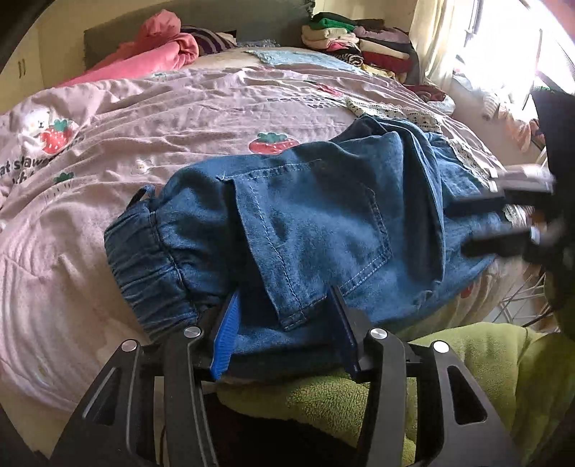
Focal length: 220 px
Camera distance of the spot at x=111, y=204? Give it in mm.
It's 148 mm away.
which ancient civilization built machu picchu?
the inca
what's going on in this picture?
a gripper is reaching over a bed where a piece of dark blue clothing lies crumpled on a pale pink patterned cover, with piles of folded fabric in the background.
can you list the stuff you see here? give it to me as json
["dark blue crumpled garment", "pink patterned bedspread", "stacks of folded fabric", "reddish pink cloth", "green fabric", "black gripper fingers"]
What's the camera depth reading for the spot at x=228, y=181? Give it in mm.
That's 119 mm.
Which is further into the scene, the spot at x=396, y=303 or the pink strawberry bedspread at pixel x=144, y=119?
Looks like the pink strawberry bedspread at pixel x=144, y=119.
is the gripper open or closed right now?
it's open
